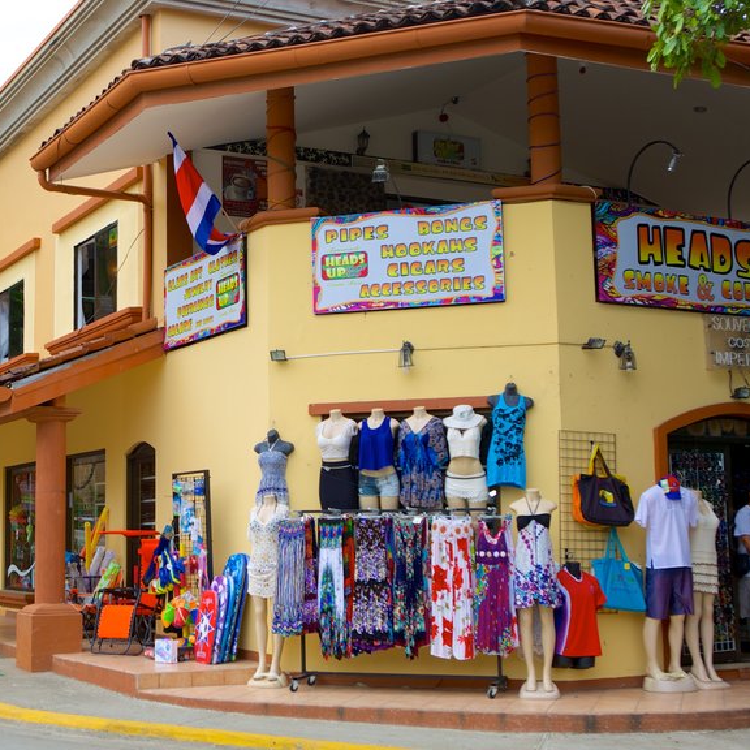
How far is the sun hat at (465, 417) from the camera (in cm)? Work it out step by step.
Edge pixels: (443, 420), (487, 420)
True size ≈ 38.2 cm
Size in the image = 487 - 443 = 44 px
Focal length ≈ 1170 px
Depth = focal length * true size / size in the image = 1170 * 38.2 / 44 = 1015.8 cm
